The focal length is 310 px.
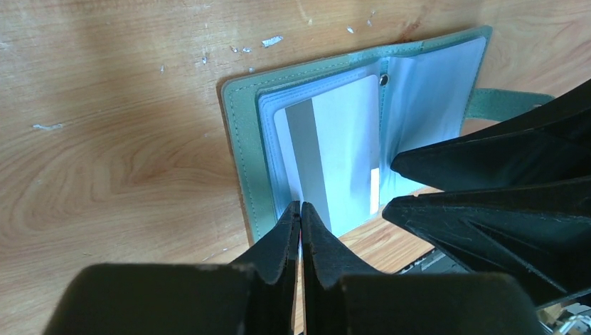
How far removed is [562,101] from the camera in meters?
0.138

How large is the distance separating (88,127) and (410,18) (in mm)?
144

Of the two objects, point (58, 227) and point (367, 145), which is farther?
point (367, 145)

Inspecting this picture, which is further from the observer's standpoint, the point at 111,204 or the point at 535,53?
the point at 535,53

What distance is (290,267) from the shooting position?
7.5 cm

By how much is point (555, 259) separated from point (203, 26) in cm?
17.2

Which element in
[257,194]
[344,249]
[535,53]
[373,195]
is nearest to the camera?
[344,249]

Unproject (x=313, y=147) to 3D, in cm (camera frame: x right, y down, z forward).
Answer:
(0.8, -1.0, 14.6)

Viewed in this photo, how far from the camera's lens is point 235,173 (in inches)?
5.39

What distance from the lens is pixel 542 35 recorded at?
218mm

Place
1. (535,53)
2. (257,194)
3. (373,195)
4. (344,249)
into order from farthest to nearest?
(535,53)
(373,195)
(257,194)
(344,249)

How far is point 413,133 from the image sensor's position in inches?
7.08

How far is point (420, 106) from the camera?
172 mm

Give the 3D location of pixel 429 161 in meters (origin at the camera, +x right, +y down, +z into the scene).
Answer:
(0.074, -0.003, 0.167)

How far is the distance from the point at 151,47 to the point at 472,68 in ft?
0.577

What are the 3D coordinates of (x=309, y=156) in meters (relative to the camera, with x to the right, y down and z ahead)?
(0.007, -0.005, 0.147)

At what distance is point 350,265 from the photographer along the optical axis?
0.077m

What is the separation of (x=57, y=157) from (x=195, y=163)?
44mm

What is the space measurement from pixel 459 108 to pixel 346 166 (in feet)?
0.301

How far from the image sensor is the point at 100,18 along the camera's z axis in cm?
8.9

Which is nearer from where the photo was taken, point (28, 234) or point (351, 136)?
point (28, 234)

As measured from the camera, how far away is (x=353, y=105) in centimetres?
14.6

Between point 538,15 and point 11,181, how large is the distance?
0.966 feet
